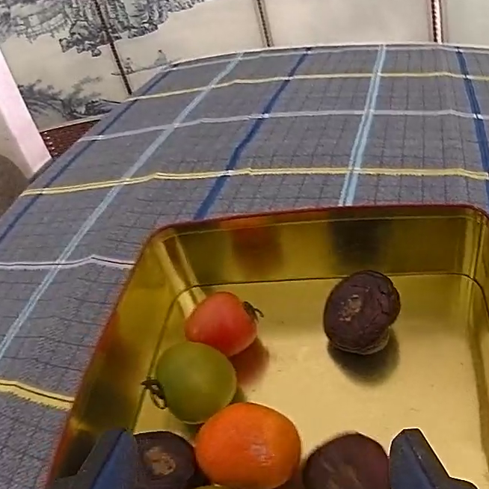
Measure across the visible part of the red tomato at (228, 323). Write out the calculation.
True span ~ 3.4 cm
Opposite edges: (193, 309), (256, 335)
Apparent span = sqrt((256 - 193)**2 + (335 - 309)**2) = 68 px
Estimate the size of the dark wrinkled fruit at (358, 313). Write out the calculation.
True span ~ 4.2 cm
Opposite edges: (344, 351), (376, 271)
Apparent span = sqrt((376 - 344)**2 + (351 - 271)**2) = 86 px
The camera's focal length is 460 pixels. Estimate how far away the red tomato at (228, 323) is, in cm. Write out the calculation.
Distance from the camera = focal length * true span / apparent span = 460 * 3.4 / 68 = 23.0 cm
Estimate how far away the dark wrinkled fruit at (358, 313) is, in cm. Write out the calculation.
Distance from the camera = focal length * true span / apparent span = 460 * 4.2 / 86 = 22.5 cm
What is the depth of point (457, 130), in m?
0.36
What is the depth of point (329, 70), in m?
0.51
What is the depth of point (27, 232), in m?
0.39
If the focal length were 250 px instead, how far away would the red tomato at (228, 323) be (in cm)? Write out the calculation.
Distance from the camera = focal length * true span / apparent span = 250 * 3.4 / 68 = 12.5 cm
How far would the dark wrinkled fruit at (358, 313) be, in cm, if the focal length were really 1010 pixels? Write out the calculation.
Distance from the camera = focal length * true span / apparent span = 1010 * 4.2 / 86 = 49.3 cm
